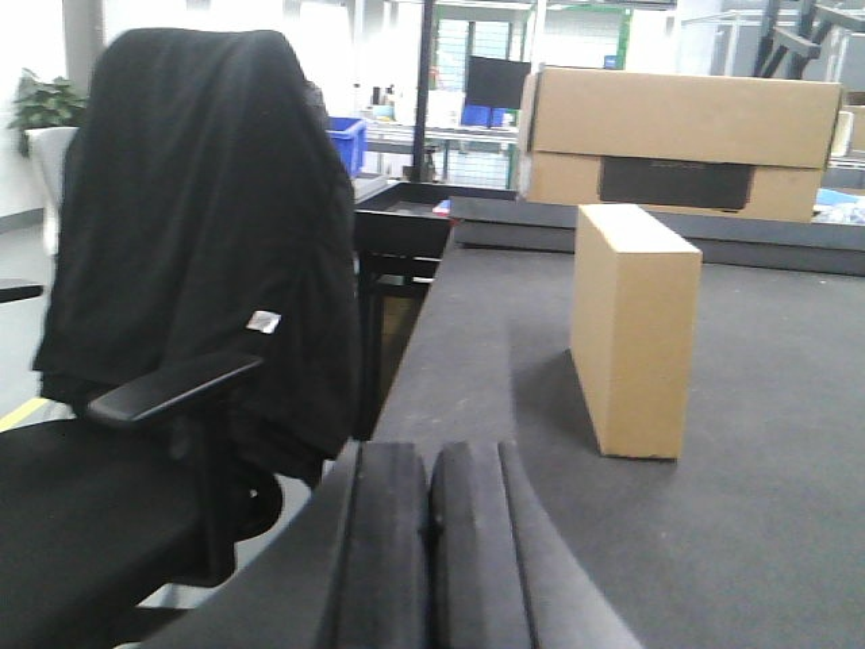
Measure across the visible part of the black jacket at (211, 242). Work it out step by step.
Physical size ≈ 43.9 cm
Endpoints: (60, 219), (354, 265)
Size in the image = √((354 − 60)² + (265 − 219)²) = 298 px
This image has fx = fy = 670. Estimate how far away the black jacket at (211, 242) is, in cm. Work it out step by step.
Distance from the camera = focal length × physical size ÷ size in the image = 670 × 43.9 ÷ 298 = 98.7 cm
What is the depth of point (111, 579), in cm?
79.4
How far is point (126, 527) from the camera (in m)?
0.868
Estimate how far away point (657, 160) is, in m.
1.066
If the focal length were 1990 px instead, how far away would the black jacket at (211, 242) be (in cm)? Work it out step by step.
Distance from the camera = focal length × physical size ÷ size in the image = 1990 × 43.9 ÷ 298 = 293.2 cm
